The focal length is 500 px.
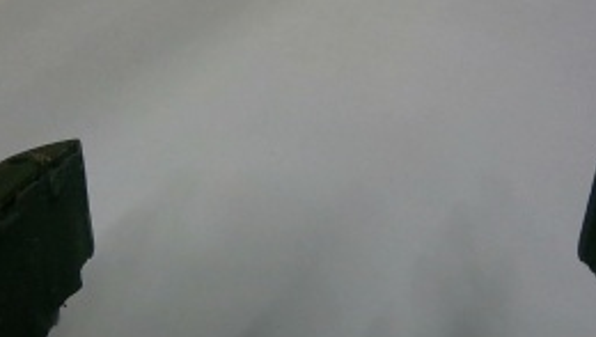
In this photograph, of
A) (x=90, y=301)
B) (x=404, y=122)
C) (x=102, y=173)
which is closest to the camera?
(x=90, y=301)

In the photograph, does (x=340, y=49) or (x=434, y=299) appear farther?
(x=340, y=49)

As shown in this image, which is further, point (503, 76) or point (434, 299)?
point (503, 76)

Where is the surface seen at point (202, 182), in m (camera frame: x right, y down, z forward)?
(-0.031, 0.004, 0.164)

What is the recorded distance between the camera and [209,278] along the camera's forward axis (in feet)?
0.475

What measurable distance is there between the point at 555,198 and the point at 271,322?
0.338 feet

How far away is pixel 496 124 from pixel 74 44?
0.556 feet

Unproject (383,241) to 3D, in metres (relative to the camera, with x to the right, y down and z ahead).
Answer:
(0.026, 0.022, 0.155)

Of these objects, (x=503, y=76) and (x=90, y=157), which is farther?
(x=503, y=76)

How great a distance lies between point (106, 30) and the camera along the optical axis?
20.5 cm

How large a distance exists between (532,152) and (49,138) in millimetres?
170

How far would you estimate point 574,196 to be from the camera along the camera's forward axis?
16.9cm

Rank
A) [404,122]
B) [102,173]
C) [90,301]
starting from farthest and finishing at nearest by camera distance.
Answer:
[404,122]
[102,173]
[90,301]

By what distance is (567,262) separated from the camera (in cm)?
15.4

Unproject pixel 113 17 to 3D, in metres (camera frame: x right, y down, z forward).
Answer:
(-0.080, -0.066, 0.211)

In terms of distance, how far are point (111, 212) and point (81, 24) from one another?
97 millimetres

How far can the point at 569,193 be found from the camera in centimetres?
16.9

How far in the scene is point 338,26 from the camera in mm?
214

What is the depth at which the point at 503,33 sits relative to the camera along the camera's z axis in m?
0.217

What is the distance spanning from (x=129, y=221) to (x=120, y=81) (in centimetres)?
6.3

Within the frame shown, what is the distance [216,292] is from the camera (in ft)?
0.468

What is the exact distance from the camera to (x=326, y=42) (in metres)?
0.207
